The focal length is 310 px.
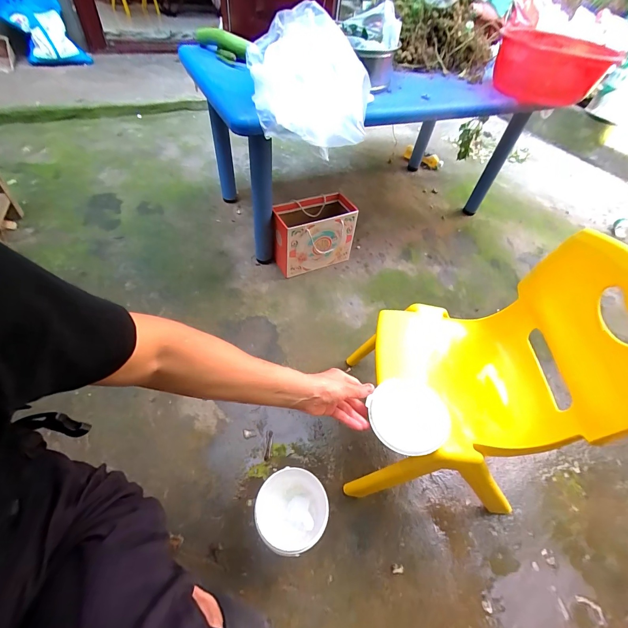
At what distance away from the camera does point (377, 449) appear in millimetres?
722

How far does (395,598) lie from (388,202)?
1.296 meters

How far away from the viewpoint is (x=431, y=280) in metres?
1.069

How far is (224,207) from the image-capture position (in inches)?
49.37

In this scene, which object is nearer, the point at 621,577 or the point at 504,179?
the point at 621,577

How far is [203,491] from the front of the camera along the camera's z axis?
0.642 metres

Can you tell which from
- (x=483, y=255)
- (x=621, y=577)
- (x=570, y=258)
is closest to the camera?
(x=570, y=258)

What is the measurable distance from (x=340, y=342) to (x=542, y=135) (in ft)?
6.201

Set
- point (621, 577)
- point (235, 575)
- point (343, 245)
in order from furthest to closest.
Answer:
point (343, 245)
point (621, 577)
point (235, 575)

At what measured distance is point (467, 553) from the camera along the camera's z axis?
61.6 cm

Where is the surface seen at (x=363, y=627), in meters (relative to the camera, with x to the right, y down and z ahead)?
(0.088, 0.551, 0.548)

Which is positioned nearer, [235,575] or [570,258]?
[570,258]

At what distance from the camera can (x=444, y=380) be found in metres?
0.650

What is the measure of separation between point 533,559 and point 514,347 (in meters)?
0.430

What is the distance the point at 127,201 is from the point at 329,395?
118.0cm

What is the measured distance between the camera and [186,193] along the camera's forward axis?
128.0 cm

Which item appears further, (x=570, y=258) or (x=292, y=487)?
(x=292, y=487)

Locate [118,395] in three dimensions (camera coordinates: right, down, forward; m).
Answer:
(-0.464, 0.192, 0.739)

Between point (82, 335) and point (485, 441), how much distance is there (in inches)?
21.66

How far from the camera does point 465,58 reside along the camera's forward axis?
0.975m

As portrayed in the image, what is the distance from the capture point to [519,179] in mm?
1596

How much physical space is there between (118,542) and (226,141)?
125.9 centimetres

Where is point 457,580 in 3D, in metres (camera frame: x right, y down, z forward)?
(0.273, 0.506, 0.592)
